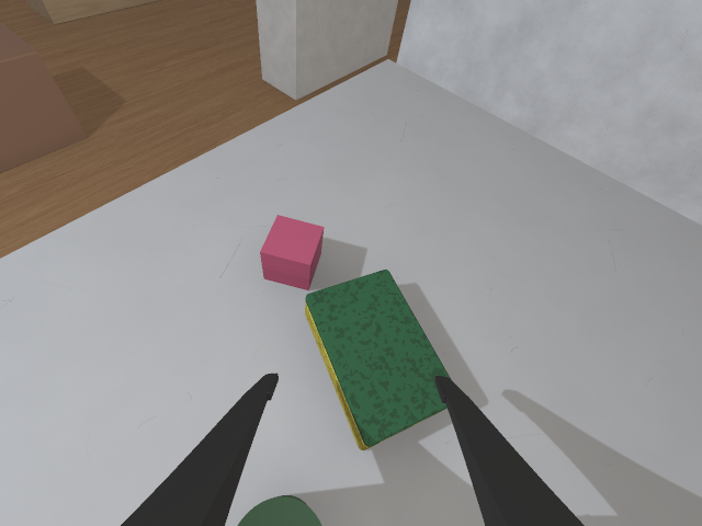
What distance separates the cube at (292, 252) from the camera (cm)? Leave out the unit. 23.3
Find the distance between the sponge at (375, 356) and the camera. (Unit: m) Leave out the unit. 0.208
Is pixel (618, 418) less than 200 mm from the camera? nope
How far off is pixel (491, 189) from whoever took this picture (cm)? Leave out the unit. 35.3
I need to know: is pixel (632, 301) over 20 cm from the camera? yep
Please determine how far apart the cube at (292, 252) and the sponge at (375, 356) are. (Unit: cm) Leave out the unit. 8.8
